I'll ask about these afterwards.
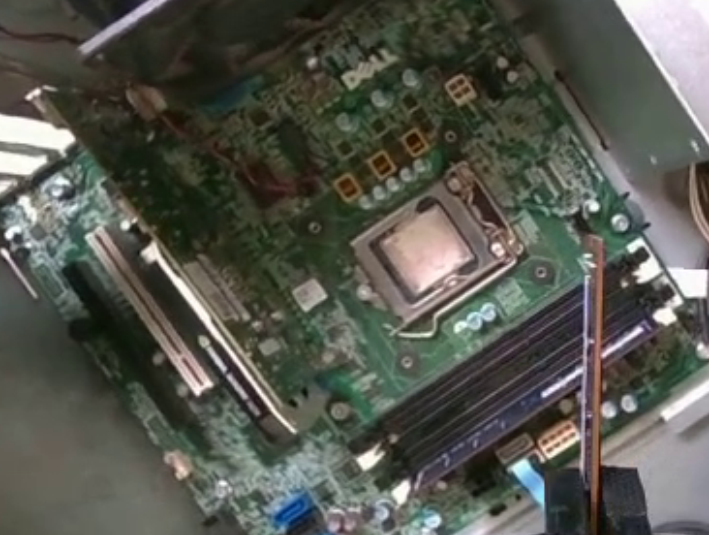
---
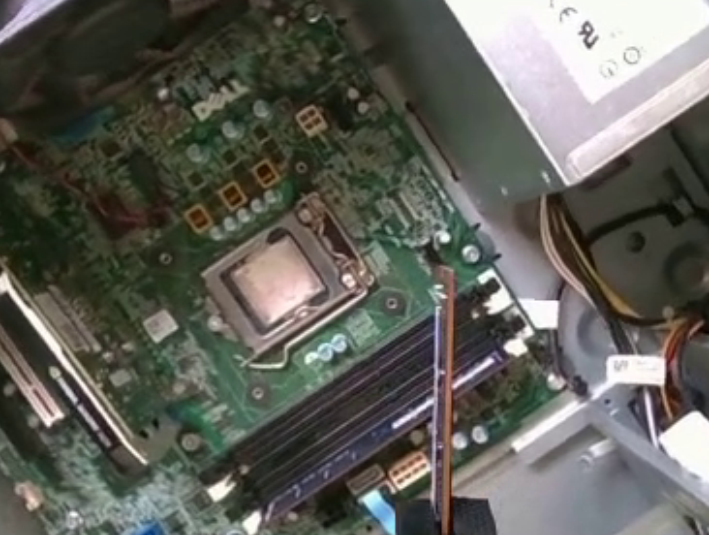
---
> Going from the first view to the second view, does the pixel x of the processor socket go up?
no
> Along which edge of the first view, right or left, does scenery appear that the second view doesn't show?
left
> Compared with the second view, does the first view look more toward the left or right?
left
